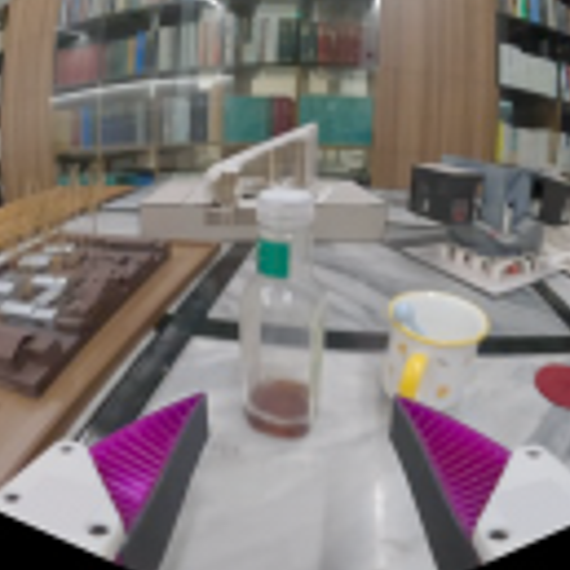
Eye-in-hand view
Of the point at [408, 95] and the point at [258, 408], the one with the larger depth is the point at [408, 95].
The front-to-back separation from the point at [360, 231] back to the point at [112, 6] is 1.08 m.
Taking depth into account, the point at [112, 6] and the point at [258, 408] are 2.79 m apart.
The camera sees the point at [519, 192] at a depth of 0.62 m.
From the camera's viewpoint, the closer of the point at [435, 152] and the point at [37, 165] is the point at [435, 152].
